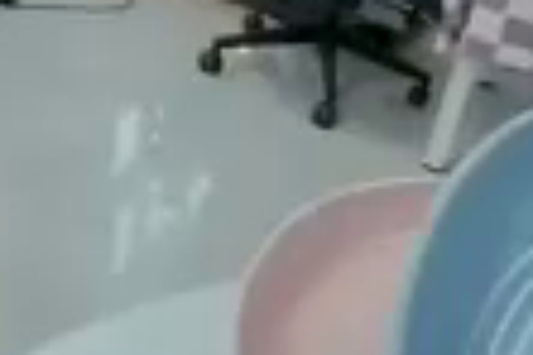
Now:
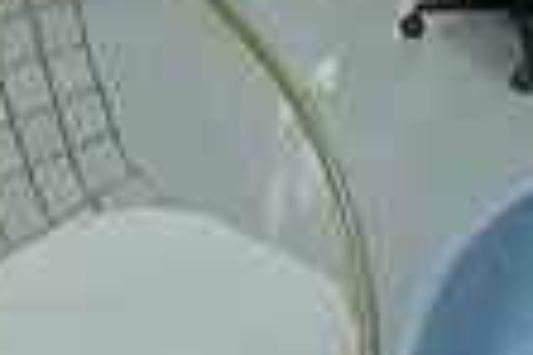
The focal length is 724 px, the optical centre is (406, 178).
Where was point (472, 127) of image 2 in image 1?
[272, 166]
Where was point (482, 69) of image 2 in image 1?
[283, 105]
